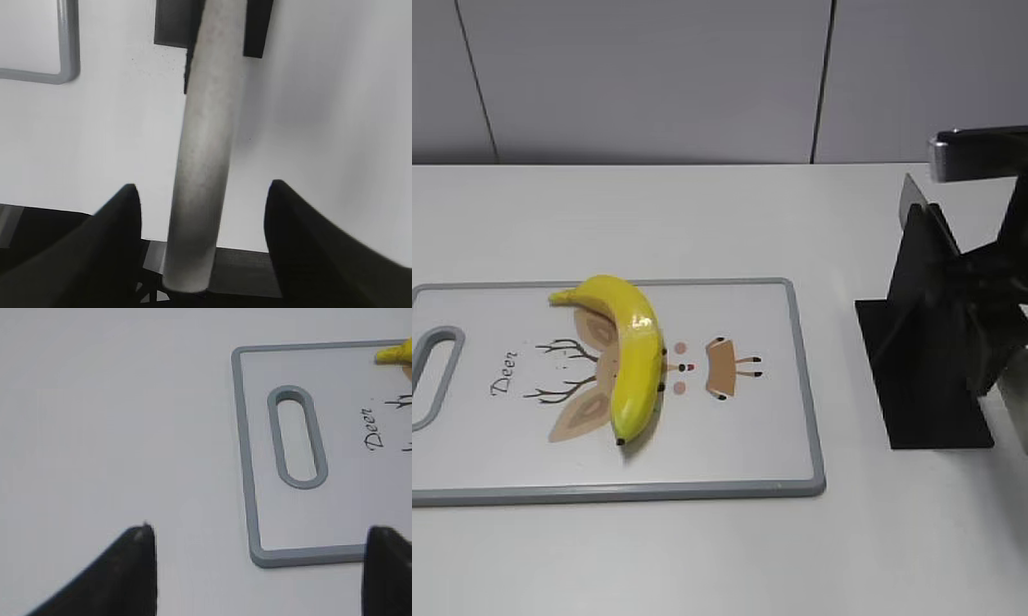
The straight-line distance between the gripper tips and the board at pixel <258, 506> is 11 inches.
